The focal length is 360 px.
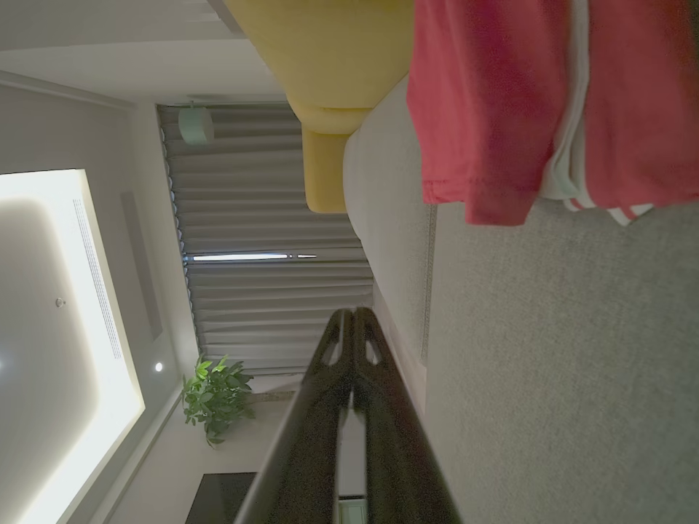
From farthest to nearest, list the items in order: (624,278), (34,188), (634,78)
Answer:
(34,188) > (624,278) > (634,78)

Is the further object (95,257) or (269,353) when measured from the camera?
(269,353)

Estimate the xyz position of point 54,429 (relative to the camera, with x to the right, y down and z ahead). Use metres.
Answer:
(-2.127, 1.198, 2.419)

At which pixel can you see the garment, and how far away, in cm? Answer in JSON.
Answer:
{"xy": [538, 109], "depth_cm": 12.9}

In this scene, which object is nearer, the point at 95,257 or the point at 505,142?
the point at 505,142

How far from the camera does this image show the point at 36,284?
7.856 ft

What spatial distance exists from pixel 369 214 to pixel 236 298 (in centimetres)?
325.1

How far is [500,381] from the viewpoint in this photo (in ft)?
0.734

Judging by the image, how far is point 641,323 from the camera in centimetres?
12.8

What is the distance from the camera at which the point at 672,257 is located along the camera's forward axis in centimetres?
11.8

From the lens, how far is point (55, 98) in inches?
96.70

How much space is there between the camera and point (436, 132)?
23.1cm

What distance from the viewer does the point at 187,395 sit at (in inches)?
130.61

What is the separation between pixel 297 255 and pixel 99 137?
1.951 m

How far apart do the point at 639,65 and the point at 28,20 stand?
88.88 inches

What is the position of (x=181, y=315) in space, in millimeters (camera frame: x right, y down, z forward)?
(-1834, 586, 3870)

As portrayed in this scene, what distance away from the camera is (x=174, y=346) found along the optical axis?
3.961m

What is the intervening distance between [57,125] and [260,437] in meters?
2.916
